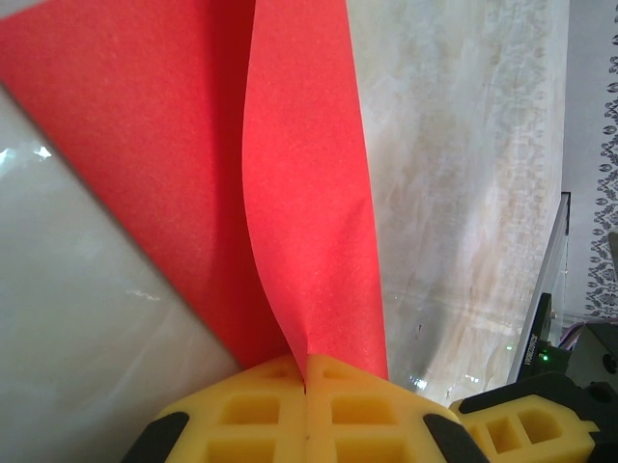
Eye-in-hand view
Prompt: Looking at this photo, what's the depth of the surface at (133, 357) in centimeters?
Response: 6.6

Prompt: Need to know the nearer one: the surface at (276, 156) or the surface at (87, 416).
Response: surface at (87, 416)

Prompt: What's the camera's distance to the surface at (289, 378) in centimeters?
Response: 7.7

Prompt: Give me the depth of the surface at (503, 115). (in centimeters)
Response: 24.0

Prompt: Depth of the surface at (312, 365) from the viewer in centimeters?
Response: 8.3

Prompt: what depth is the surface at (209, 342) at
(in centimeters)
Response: 7.8

